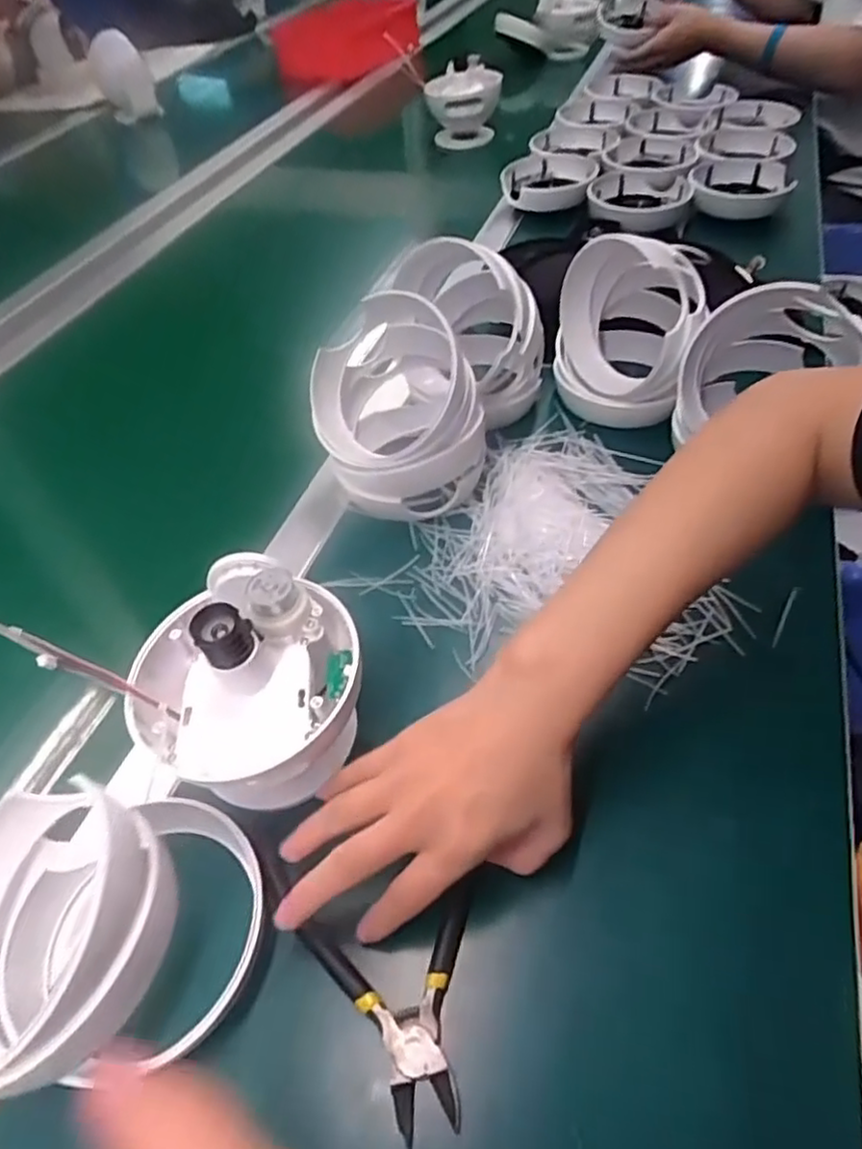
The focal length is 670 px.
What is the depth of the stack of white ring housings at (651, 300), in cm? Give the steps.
Opposite edges: (630, 235), (630, 429)
Real size ≈ 15.9 cm
Size in pixels = 429 - 235 = 194 px
Distance = focal length * real size / size in pixels = 670 * 15.9 / 194 = 54.9 cm
